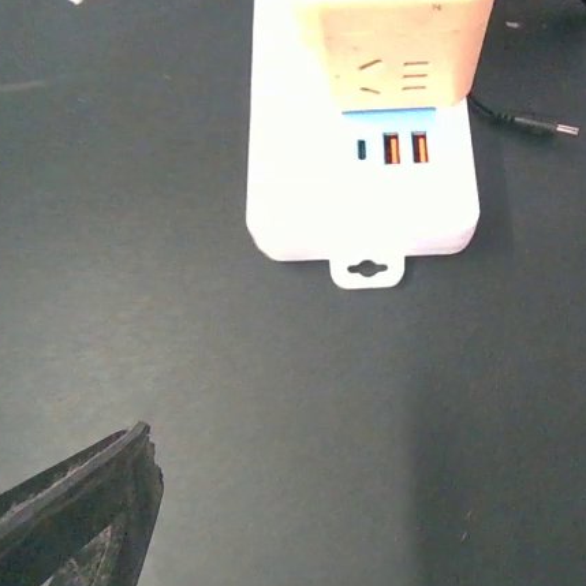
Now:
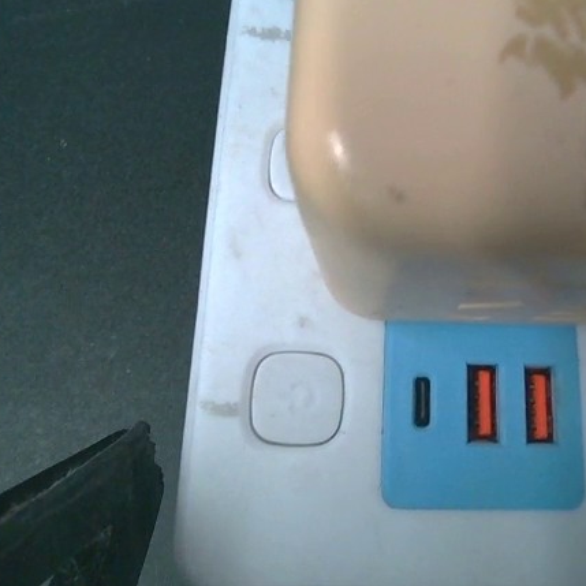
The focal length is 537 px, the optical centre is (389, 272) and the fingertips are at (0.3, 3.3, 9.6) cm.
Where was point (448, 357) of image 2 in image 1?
[373, 130]
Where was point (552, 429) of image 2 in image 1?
[427, 157]
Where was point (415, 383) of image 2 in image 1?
[358, 142]
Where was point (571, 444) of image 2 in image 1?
[436, 161]
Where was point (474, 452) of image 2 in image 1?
[388, 167]
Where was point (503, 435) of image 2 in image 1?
[402, 160]
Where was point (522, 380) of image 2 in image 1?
[411, 137]
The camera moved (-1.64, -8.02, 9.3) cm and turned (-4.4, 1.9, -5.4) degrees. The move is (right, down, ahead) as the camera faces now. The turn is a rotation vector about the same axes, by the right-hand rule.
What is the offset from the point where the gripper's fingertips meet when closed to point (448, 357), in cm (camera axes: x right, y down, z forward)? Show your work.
Same point in image 1: (373, 130)
Lens distortion: small
With the camera's turn undone = (373, 130) rotated by (4.4, -1.9, 5.4) degrees = (370, 83)
Parallax in y = 83 - 357 = -274 px
Pixels from centre = 83 - 272 = -189 px
Depth = (focal length * move down - pixels from centre * move ahead) / parallax = (537 * (-8.02) - (-189) * 9.3) / (-274) = (-4306.74 - (-1757.7)) / (-274) = -2549.04 / (-274) = 9.3 cm
Right of the camera = (x - centre x) * depth / focal length = (448 - 389) * 9.3 / 537 = 1.0 cm
Down from the camera = (y - centre y) * depth / focal length = (357 - 272) * 9.3 / 537 = 1.5 cm
Offset = (right, down, depth) - fingertips = (1.0, 1.5, 9.3) - (0.3, 3.3, 9.6) = (0.7, -1.8, -0.3) cm
Is that point where the fingertips would close? maybe
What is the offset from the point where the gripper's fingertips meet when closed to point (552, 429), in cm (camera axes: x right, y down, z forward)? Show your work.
Same point in image 1: (427, 157)
Lens distortion: small
With the camera's turn undone = (427, 157) rotated by (4.4, -1.9, 5.4) degrees = (423, 117)
Parallax in y = 117 - 429 = -312 px
Pixels from centre = 117 - 272 = -155 px
Depth = (focal length * move down - pixels from centre * move ahead) / parallax = (537 * (-8.02) - (-155) * 9.3) / (-312) = (-4306.74 - (-1441.5)) / (-312) = -2865.24 / (-312) = 9.2 cm
Right of the camera = (x - centre x) * depth / focal length = (552 - 389) * 9.2 / 537 = 2.8 cm
Down from the camera = (y - centre y) * depth / focal length = (429 - 272) * 9.2 / 537 = 2.7 cm
Offset = (right, down, depth) - fingertips = (2.8, 2.7, 9.2) - (0.3, 3.3, 9.6) = (2.5, -0.6, -0.4) cm
Is that point where the fingertips would close? maybe
